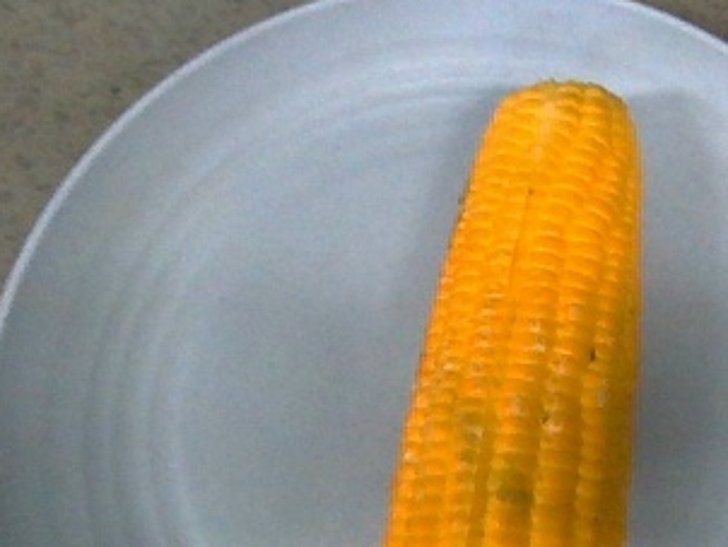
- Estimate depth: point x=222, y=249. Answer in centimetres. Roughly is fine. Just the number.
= 27
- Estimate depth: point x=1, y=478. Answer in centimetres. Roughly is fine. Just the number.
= 23
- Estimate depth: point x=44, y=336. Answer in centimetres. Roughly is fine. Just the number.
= 25
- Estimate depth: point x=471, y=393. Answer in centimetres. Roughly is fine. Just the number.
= 20
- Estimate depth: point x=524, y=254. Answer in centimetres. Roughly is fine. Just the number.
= 21
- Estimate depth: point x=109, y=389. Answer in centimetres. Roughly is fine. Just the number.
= 25
